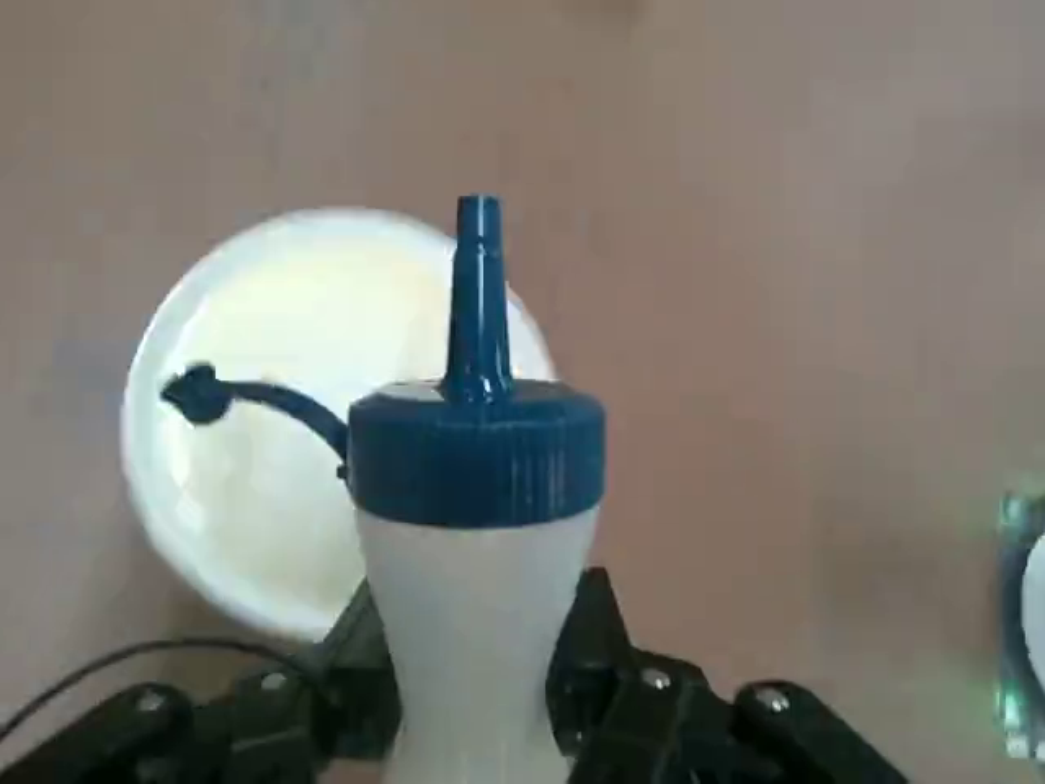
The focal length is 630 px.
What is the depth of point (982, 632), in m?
0.48
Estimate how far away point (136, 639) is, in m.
0.24
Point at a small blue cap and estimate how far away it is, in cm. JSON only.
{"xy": [480, 448], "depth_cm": 9.2}
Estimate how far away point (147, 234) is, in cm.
26.7
